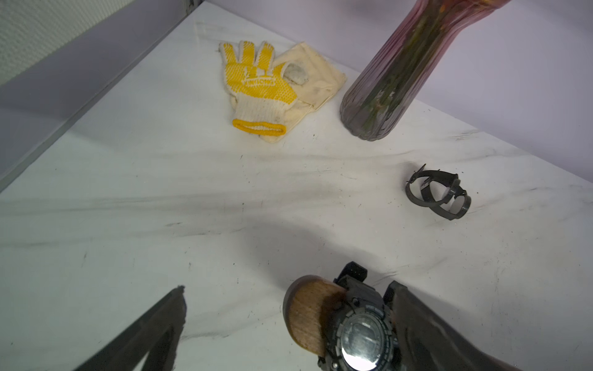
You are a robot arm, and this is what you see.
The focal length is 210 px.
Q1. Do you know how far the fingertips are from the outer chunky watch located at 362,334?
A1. Around 88 millimetres, I'd say.

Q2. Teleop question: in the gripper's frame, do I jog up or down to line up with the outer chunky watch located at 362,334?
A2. It's down in the gripper's frame.

